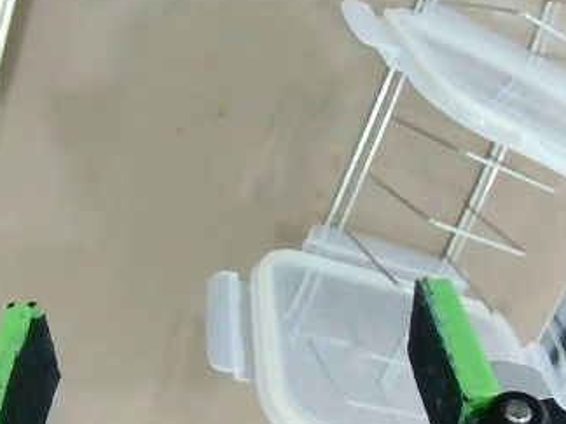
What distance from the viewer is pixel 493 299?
449 mm

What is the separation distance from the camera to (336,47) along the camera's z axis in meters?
0.367

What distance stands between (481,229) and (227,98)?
199mm

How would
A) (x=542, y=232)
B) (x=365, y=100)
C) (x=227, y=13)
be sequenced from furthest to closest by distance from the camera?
1. (x=542, y=232)
2. (x=365, y=100)
3. (x=227, y=13)

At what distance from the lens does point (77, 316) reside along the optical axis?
381 millimetres

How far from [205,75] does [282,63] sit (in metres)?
0.046

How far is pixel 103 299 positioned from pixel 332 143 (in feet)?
0.561

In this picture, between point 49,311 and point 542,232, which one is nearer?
point 49,311

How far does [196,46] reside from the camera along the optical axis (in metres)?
0.349

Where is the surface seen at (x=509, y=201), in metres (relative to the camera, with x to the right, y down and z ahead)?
(0.159, -0.006, 0.427)

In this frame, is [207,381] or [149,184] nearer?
[149,184]

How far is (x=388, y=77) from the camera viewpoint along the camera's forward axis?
378mm

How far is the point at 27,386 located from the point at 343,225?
307 mm

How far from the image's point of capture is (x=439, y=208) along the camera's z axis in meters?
0.415

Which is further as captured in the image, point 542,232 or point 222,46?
point 542,232

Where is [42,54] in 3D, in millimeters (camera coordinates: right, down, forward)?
(-135, -87, 331)

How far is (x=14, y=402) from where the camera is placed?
10.2cm

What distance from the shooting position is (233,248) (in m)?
0.391

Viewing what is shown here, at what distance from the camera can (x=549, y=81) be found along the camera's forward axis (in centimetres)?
37.4

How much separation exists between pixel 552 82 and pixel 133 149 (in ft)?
0.866

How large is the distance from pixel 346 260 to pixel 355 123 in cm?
8.9

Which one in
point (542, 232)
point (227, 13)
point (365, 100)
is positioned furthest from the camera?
point (542, 232)

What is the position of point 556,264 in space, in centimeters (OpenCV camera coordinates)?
(20.9, 4.2, 45.5)
